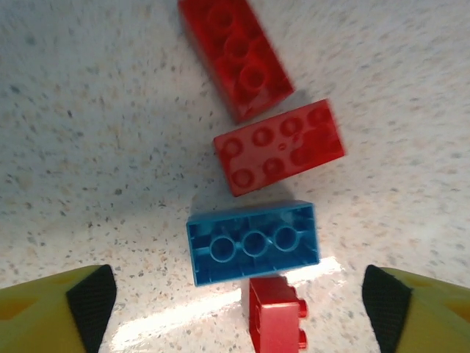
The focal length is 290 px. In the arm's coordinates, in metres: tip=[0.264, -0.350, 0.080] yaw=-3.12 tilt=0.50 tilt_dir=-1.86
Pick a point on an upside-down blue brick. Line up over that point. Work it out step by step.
Upside-down blue brick: pixel (252, 243)
Where the gripper would land: (223, 246)
Offset right in the image ~ 0.015 m
Offset up in the image ~ 0.000 m
Image right, in the arm's axes = (cos(yaw), sin(yaw)) = (cos(-3.12), sin(-3.12)) = (-1.000, -0.022)
Image up, in the arm's axes = (-sin(yaw), cos(yaw)) = (0.022, -1.000)
Move = offset right * image right + offset up * image up = 0.015 * (-1.000, -0.022) + 0.000 * (0.022, -1.000) = (-0.015, 0.000) m
Target = tip + move = (0.264, -0.350) + (-0.015, 0.000) = (0.249, -0.350) m
Distance to move = sqrt((-0.015)**2 + 0.000**2) = 0.015 m
Lined up already (within 0.02 m)? 0.015 < 0.02, so yes
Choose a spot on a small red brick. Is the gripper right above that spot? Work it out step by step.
Small red brick: pixel (275, 323)
Where the gripper would land: (223, 246)
Offset right in the image ~ 0.023 m
Offset up in the image ~ -0.036 m
Image right, in the arm's axes = (cos(yaw), sin(yaw)) = (cos(-3.12), sin(-3.12)) = (-1.000, -0.022)
Image up, in the arm's axes = (-sin(yaw), cos(yaw)) = (0.022, -1.000)
Move = offset right * image right + offset up * image up = 0.023 * (-1.000, -0.022) + (-0.036) * (0.022, -1.000) = (-0.024, 0.035) m
Target = tip + move = (0.264, -0.350) + (-0.024, 0.035) = (0.240, -0.315) m
Distance to move = sqrt((-0.024)**2 + 0.035**2) = 0.042 m
Lined up (within 0.02 m)? 0.042 >= 0.02, so no
